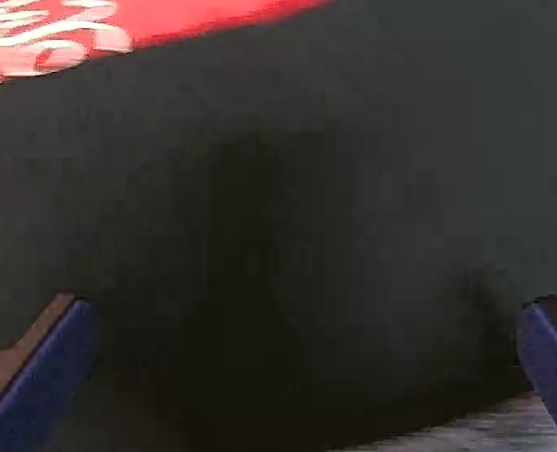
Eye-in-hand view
What depth does the camera see point x=171, y=145 at?
1: 305 millimetres
2: 155 millimetres
2
What depth does the camera see point x=473, y=99 at?
1: 215 millimetres
2: 65 millimetres
3: 145 millimetres
4: 97 millimetres
3
What depth does the camera see point x=85, y=189 at?
1: 154 millimetres
2: 489 millimetres
3: 86 millimetres
4: 274 millimetres
1
